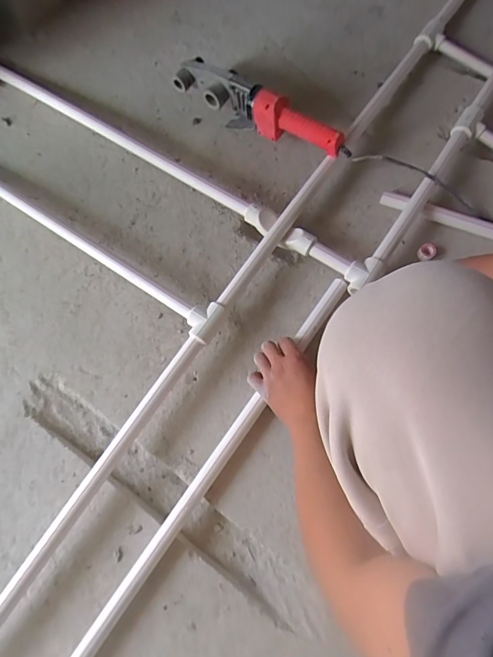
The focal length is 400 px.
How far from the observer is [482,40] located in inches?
34.18

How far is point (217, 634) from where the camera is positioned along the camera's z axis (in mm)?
558

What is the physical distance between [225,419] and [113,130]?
565 millimetres

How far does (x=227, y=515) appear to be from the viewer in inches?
23.58

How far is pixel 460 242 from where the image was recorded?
28.03 inches

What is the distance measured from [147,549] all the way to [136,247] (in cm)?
49.2

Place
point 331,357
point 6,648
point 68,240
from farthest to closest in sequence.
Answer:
1. point 68,240
2. point 6,648
3. point 331,357

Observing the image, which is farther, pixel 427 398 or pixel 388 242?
pixel 388 242

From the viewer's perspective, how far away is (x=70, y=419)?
66.3 centimetres

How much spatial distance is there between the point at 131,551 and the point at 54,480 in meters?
0.162

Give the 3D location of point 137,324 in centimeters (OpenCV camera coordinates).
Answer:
(-18.7, -0.8, 68.8)

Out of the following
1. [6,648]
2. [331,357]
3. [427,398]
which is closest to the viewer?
[427,398]

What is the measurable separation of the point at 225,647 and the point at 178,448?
275 mm

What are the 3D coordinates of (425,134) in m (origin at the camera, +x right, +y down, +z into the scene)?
(0.343, -0.373, 0.774)

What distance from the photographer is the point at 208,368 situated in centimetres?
66.8

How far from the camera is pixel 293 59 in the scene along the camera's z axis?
2.777ft

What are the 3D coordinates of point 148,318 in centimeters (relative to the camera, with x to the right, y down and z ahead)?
(-16.8, -1.7, 69.2)

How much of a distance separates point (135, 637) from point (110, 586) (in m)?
0.074

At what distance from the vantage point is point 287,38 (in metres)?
0.848

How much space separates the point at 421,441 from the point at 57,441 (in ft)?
1.941

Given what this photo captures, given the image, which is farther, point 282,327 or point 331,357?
point 282,327

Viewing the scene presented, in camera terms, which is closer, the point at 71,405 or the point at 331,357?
the point at 331,357

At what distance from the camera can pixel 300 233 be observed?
2.177 ft
